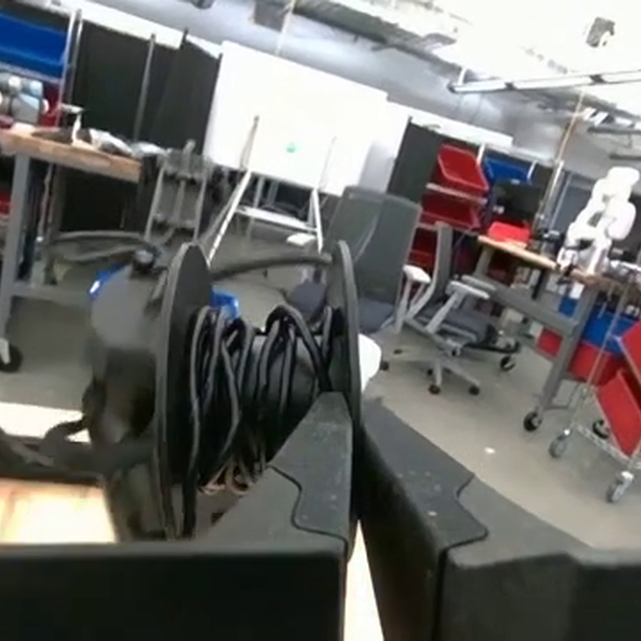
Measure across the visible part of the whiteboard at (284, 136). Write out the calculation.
Actual size: about 91.0 cm
Endpoints: (272, 177), (306, 68)
Size in the image = sqrt((306 - 272)^2 + (177 - 68)^2) = 114 px
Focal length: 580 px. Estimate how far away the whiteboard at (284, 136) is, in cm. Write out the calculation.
Distance from the camera = focal length * actual size / size in the image = 580 * 91.0 / 114 = 463.0 cm
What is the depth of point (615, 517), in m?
2.63
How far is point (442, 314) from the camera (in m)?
3.61
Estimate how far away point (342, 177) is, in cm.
498.6
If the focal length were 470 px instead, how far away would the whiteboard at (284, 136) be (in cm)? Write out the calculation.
Distance from the camera = focal length * actual size / size in the image = 470 * 91.0 / 114 = 375.2 cm
